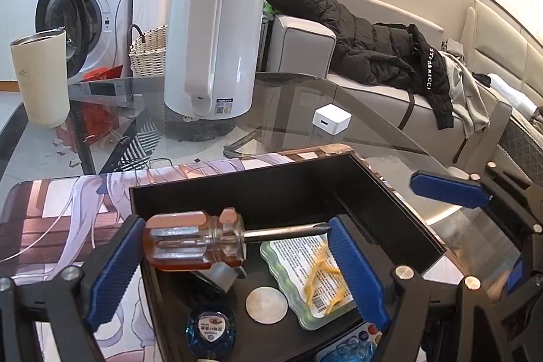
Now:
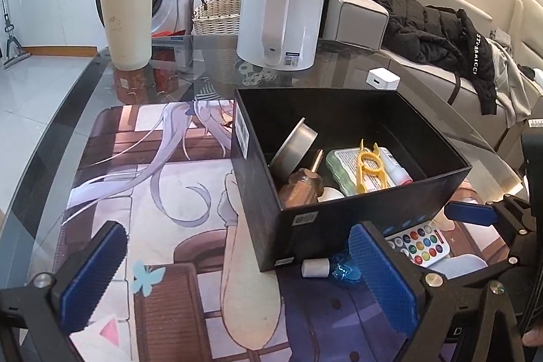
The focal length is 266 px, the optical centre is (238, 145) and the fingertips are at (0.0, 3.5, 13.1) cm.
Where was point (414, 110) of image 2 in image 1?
[369, 176]
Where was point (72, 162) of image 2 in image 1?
out of view
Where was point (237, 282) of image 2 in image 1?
out of view
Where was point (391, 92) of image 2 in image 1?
[340, 151]
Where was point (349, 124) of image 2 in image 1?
[286, 200]
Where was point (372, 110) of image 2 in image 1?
[317, 178]
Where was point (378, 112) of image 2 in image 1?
[324, 178]
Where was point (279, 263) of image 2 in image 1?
out of view
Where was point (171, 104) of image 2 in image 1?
[83, 179]
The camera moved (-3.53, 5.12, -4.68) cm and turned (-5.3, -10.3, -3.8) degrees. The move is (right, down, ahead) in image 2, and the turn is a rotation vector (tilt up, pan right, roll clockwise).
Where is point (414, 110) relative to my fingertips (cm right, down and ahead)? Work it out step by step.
In image 1: (369, 176)
Lens distortion: too large to triangulate
Estimated depth ≈ 21.5 cm
Right of the camera ≈ 17.0 cm
Down from the camera ≈ -3.4 cm
From the fingertips = (right, down, depth) − fingertips = (17.0, -3.4, 21.5) − (0.0, 3.5, 13.1) = (17.0, -6.9, 8.4) cm
Between the fingers? no
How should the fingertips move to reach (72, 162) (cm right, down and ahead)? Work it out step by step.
In image 1: out of view, so can't triangulate
Estimated depth ≈ 22.9 cm
Right of the camera ≈ -16.7 cm
Down from the camera ≈ 1.7 cm
From the fingertips = (right, down, depth) − fingertips = (-16.7, 1.7, 22.9) − (0.0, 3.5, 13.1) = (-16.7, -1.8, 9.8) cm
Between the fingers? no
